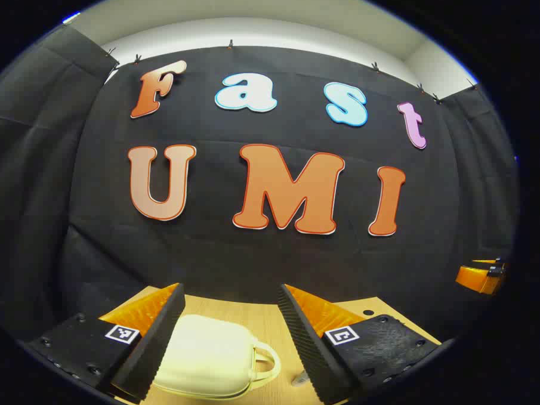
Q1. Please tell me the depth of the point at (x=177, y=84) as seen from the camera. Measure in m. Answer in JSON.
A1. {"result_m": 0.568}

Q2. Could you estimate how far the point at (x=342, y=224) is from the camera (m)? Answer in JSON.
A2. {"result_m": 0.661}

Q3. how far away is the point at (x=130, y=225) from the camera in this shot
Measure in m. Answer in JSON.
A3. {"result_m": 0.646}

Q4. Which object, the point at (x=129, y=203) or the wooden table at pixel (x=270, y=320), has more distance to the camera? Answer in JSON.
A4. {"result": "wooden table at pixel (x=270, y=320)"}

Q5. how far apart the point at (x=130, y=225) and the wooden table at pixel (x=270, y=320)
Measure in m. Answer in JSON.
A5. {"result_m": 0.798}

Q6. What's the camera depth reading for the point at (x=154, y=181) (m)? Answer in JSON.
A6. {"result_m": 0.623}

Q7. Give me the range from the camera to the point at (x=324, y=170). Measure in m. Answer in JSON.
A7. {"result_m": 0.634}

